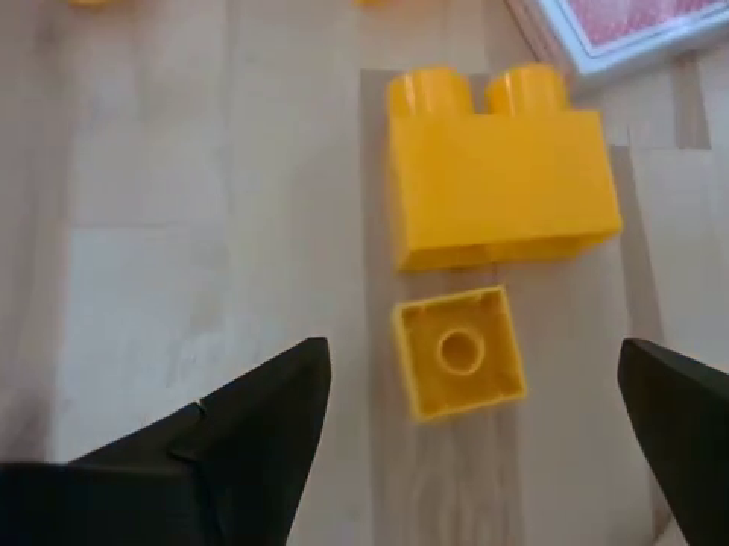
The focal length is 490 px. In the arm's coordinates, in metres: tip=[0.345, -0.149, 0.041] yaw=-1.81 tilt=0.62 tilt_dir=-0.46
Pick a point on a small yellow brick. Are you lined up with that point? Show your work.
Small yellow brick: pixel (460, 354)
Where the gripper would land if it went straight down: (454, 373)
Error right in the image ≈ 0.002 m
Error up in the image ≈ 0.006 m
Image right, in the arm's axes = (cos(yaw), sin(yaw)) = (cos(-1.81), sin(-1.81)) = (-0.237, -0.972)
Image up, in the arm's axes = (-sin(yaw), cos(yaw)) = (0.972, -0.237)
Move = error right × image right + error up × image up = 0.002 × (-0.237, -0.972) + 0.006 × (0.972, -0.237) = (0.005, -0.003) m
New position = tip + move = (0.345, -0.149) + (0.005, -0.003) = (0.350, -0.152) m
Distance to move = √(0.005² + (-0.003)²) = 0.006 m
Lined up (within 0.02 m)? 0.006 < 0.02, so yes
